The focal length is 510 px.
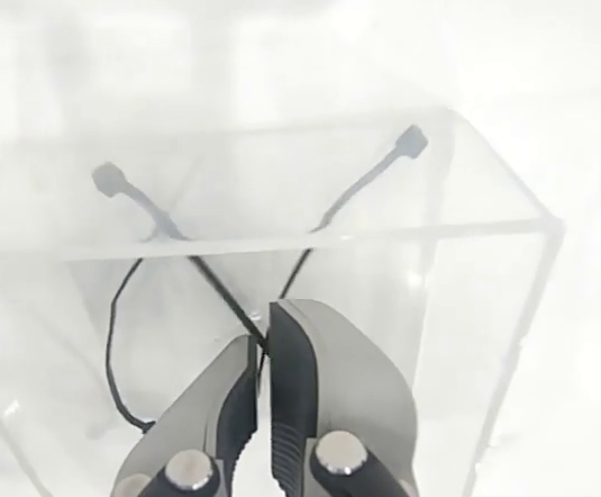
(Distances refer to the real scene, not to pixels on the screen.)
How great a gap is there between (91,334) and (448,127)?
0.323 feet

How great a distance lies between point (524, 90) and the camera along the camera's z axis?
10.1 centimetres

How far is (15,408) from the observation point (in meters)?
0.142

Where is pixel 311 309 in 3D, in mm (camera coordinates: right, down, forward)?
(2, 15, 115)

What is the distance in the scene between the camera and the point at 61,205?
10.9 cm

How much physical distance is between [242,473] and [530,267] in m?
0.110

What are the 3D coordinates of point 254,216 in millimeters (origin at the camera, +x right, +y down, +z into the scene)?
(-11, -6, 112)

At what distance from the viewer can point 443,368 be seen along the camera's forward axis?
0.136 m

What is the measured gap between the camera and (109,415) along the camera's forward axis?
0.144 m

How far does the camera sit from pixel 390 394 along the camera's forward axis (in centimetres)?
8.9

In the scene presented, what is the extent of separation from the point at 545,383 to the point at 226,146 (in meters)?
0.108

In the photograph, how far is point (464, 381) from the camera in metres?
0.139

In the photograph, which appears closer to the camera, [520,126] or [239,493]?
[520,126]

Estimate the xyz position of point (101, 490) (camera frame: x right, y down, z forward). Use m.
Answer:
(-0.073, 0.088, 0.164)

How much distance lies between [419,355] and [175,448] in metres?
0.074

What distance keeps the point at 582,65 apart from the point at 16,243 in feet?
0.395

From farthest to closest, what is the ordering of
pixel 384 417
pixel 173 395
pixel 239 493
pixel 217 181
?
pixel 239 493
pixel 173 395
pixel 217 181
pixel 384 417

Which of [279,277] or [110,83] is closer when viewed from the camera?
[110,83]

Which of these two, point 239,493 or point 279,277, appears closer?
point 279,277

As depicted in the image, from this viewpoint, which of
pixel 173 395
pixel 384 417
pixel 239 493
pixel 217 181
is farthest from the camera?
pixel 239 493

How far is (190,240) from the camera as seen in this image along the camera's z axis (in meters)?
0.114

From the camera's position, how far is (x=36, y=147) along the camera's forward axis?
0.102 meters

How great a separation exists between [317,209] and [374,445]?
5.1cm
